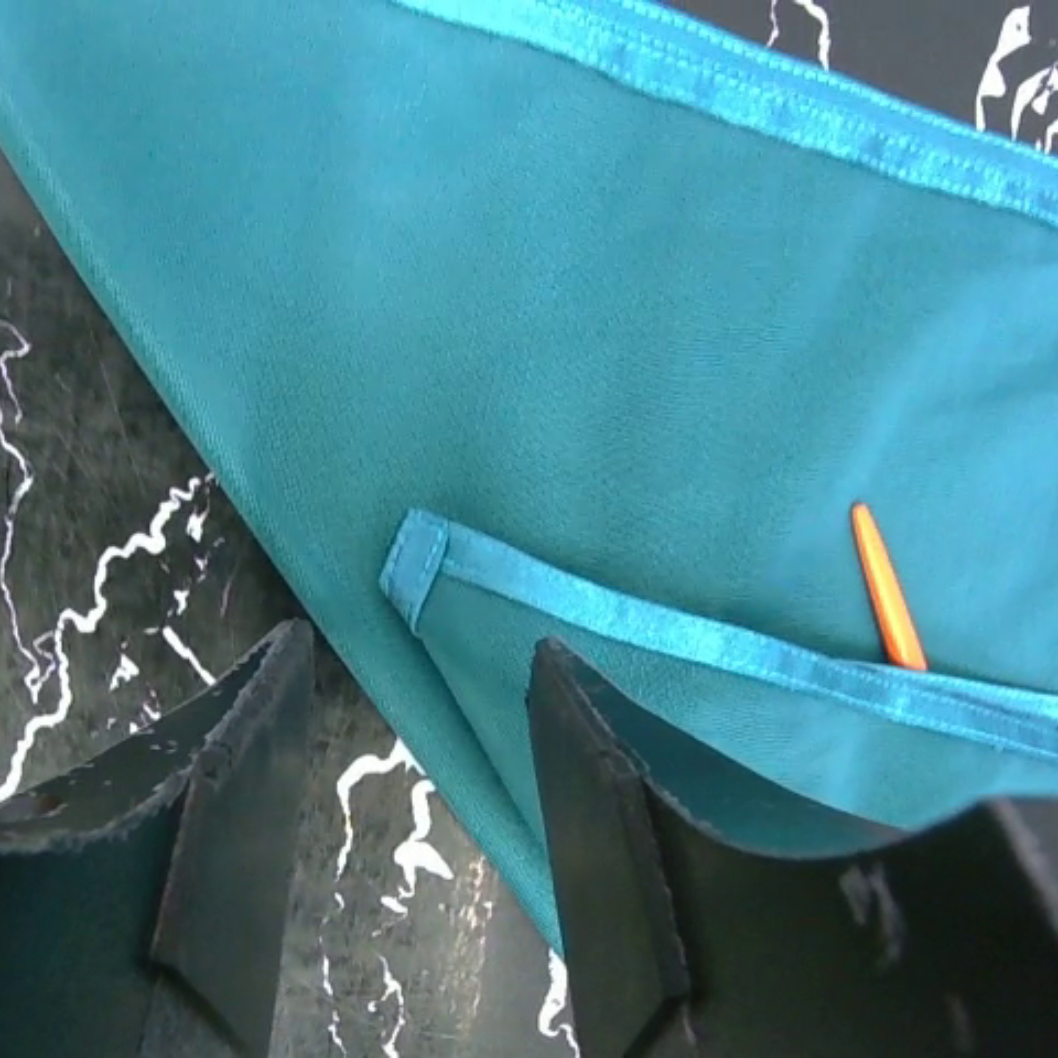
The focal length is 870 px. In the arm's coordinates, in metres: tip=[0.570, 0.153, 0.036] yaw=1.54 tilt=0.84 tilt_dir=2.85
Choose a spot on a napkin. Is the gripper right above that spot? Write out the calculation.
Napkin: pixel (589, 287)
Going straight down, the gripper lands at: (389, 635)
Offset right in the image ≈ 0.042 m
Offset up in the image ≈ 0.067 m
Image right, in the arm's axes = (cos(yaw), sin(yaw)) = (cos(1.54), sin(1.54)) = (0.031, 1.000)
Image up, in the arm's axes = (-sin(yaw), cos(yaw)) = (-1.000, 0.031)
Move = offset right × image right + offset up × image up = 0.042 × (0.031, 1.000) + 0.067 × (-1.000, 0.031) = (-0.066, 0.044) m
Target = tip + move = (0.570, 0.153) + (-0.066, 0.044) = (0.504, 0.197) m
Length of the move = √((-0.066)² + 0.044²) = 0.079 m
Lined up (within 0.02 m)? 0.079 ≥ 0.02, so no
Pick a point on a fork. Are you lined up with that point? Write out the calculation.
Fork: pixel (884, 585)
Going straight down, the gripper lands at: (389, 635)
Offset right in the image ≈ 0.119 m
Offset up in the image ≈ 0.005 m
Image right, in the arm's axes = (cos(yaw), sin(yaw)) = (cos(1.54), sin(1.54)) = (0.031, 1.000)
Image up, in the arm's axes = (-sin(yaw), cos(yaw)) = (-1.000, 0.031)
Move = offset right × image right + offset up × image up = 0.119 × (0.031, 1.000) + 0.005 × (-1.000, 0.031) = (-0.001, 0.119) m
Target = tip + move = (0.570, 0.153) + (-0.001, 0.119) = (0.569, 0.272) m
Length of the move = √((-0.001)² + 0.119²) = 0.119 m
Lined up (within 0.02 m)? 0.119 ≥ 0.02, so no
